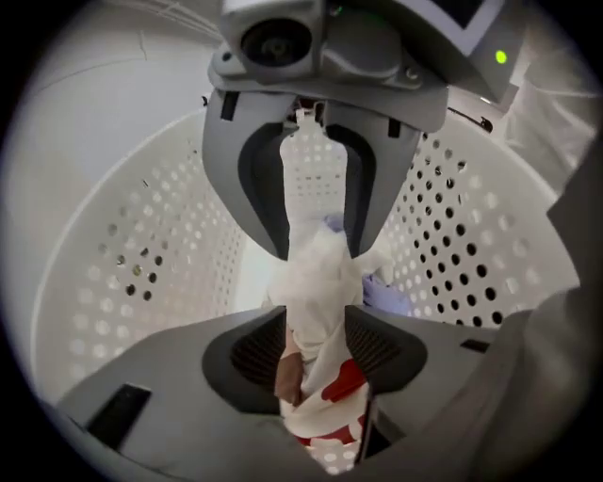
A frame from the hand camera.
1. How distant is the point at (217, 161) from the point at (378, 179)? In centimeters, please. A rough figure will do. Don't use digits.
Twelve centimetres.
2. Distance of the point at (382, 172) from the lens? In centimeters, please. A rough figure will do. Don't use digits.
Ten centimetres.
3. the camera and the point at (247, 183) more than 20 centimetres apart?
No.
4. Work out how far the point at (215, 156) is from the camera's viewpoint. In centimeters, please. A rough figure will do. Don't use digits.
Nine centimetres.
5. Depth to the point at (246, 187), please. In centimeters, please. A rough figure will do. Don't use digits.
Ten centimetres.
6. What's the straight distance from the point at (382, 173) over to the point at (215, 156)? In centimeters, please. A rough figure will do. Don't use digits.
Thirteen centimetres.
